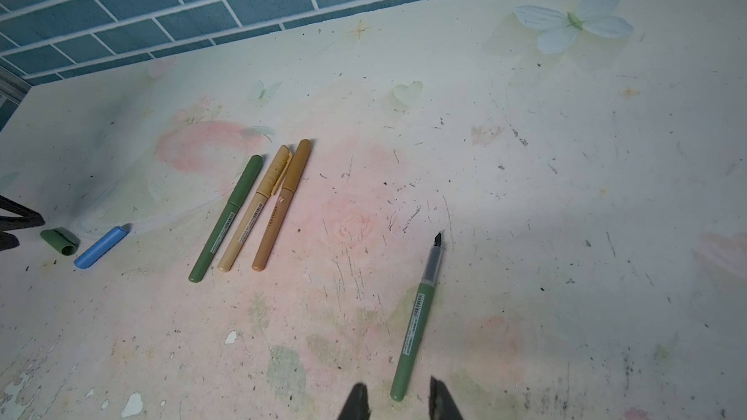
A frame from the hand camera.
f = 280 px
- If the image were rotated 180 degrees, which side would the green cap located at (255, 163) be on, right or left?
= right
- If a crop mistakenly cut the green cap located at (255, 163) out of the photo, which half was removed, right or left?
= left
